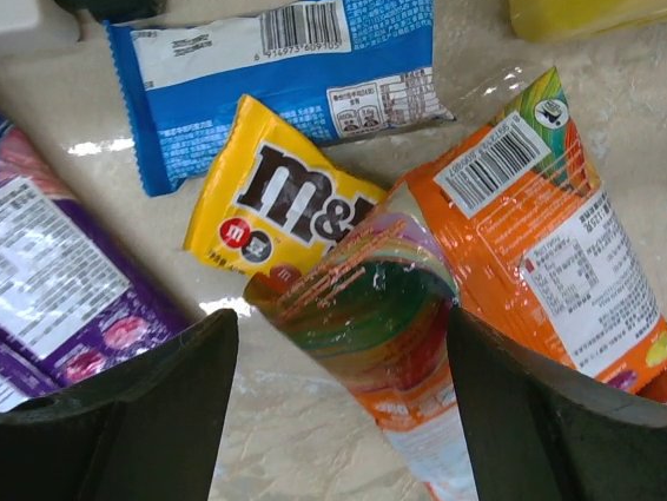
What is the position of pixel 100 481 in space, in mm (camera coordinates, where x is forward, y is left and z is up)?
(67, 34, -34)

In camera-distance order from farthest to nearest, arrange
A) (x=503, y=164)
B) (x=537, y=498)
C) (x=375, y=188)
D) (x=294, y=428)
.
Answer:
(x=294, y=428), (x=375, y=188), (x=503, y=164), (x=537, y=498)

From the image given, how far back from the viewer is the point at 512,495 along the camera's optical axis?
9.0 centimetres

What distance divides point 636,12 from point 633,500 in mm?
114

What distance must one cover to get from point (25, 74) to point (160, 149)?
0.068 metres

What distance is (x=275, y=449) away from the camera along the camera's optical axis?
223mm

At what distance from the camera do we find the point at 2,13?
16.0 cm

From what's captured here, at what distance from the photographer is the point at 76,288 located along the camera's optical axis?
0.187m

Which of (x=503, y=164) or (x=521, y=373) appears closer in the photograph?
(x=521, y=373)

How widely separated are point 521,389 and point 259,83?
0.131 m

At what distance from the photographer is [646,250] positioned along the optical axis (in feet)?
0.635

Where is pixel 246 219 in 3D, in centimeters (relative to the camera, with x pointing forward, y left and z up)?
(17.9, 3.3, 1.2)

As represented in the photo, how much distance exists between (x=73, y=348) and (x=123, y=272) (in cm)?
3.8

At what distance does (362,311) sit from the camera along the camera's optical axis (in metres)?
0.150

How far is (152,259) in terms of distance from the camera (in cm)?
20.6

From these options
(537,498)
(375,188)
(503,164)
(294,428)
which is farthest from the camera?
(294,428)

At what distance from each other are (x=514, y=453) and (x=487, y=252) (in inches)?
2.90

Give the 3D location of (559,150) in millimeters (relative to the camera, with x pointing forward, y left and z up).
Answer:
(151, -74, 33)

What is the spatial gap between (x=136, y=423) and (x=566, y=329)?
140mm

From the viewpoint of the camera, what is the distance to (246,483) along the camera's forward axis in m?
0.228

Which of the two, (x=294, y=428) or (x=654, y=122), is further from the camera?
(x=294, y=428)

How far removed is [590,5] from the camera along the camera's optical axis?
11.6 cm

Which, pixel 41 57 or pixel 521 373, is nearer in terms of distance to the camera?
pixel 521 373
